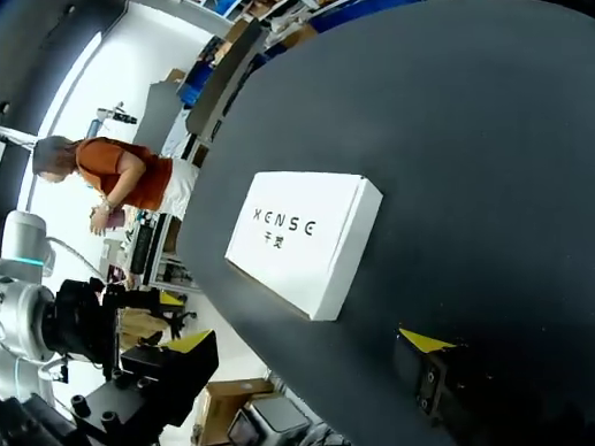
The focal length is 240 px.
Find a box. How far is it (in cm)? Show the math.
Pixel: (305, 239)
Edge pixels: (278, 294), (323, 172)
Size in pixels = sqrt((323 - 278)^2 + (294 - 172)^2) = 130 px
Actual size: about 13.5 cm
Distance = focal length * actual size / size in pixels = 240 * 13.5 / 130 = 24.9 cm
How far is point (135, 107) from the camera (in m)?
2.14
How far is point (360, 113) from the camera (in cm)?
28.1
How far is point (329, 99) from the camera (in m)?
0.34
